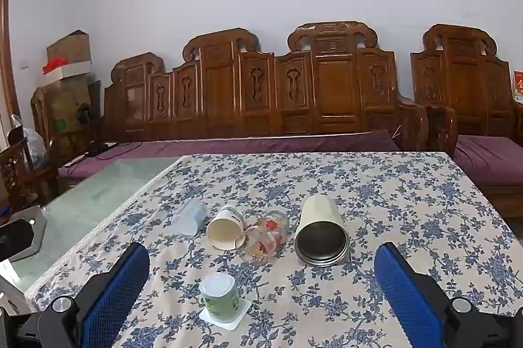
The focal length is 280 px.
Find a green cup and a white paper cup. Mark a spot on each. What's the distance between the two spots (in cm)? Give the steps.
Green cup: at (219, 293), depth ≈ 33.7 cm
White paper cup: at (226, 226), depth ≈ 50.6 cm
Offset across the image ≈ 5.8 cm
Depth offset = 50.6 − 33.7 = 16.9 cm
Total distance = √(offset across the image² + depth offset²) = √(5.8² + 16.9²) = 17.9 cm
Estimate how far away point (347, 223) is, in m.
0.55
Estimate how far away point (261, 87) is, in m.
1.61
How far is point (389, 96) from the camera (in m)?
1.41
